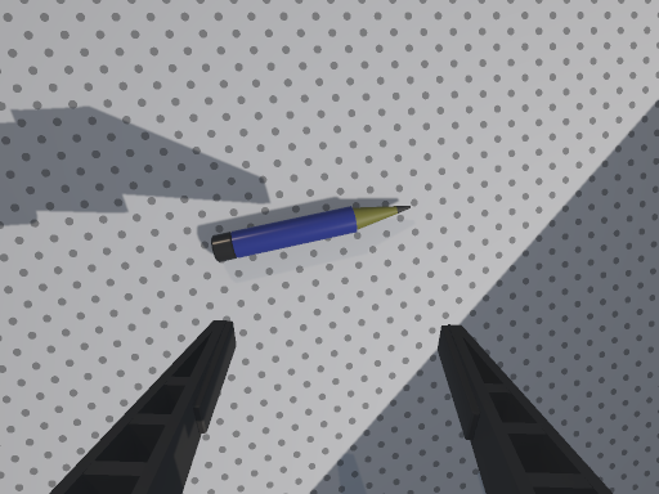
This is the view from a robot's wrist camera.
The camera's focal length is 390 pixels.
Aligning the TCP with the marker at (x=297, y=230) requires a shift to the left.
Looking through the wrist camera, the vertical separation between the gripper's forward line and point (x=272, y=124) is 2.0 in up.
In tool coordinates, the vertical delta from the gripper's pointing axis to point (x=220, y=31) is 3.8 in up.
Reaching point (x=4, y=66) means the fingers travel 6.8 in to the left, 3.2 in up and 4.3 in forward.
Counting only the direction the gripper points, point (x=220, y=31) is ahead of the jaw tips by 5.2 in.
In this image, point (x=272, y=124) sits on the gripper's left.
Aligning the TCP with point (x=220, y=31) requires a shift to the left.
